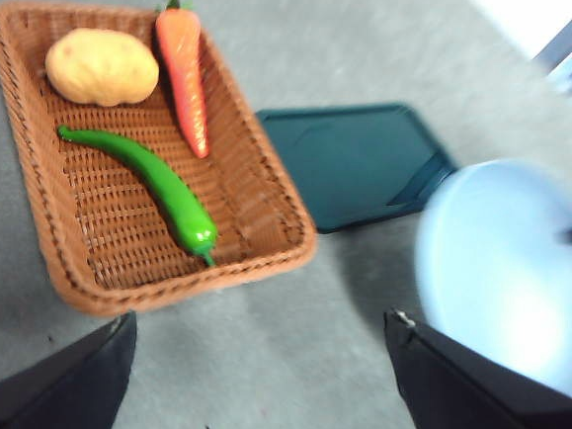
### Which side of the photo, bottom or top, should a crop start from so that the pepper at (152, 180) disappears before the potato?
bottom

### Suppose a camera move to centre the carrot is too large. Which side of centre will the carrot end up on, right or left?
right

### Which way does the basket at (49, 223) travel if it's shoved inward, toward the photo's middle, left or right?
right

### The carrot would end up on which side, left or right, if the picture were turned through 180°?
right

